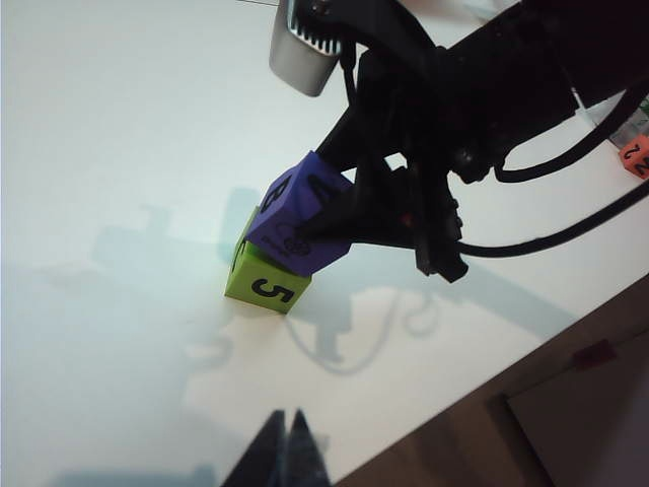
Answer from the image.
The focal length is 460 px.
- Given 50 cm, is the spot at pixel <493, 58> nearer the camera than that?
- Yes
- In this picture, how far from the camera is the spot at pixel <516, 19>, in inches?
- Depth: 8.1 in.
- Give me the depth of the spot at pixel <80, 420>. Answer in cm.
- Estimated at 25.8 cm.
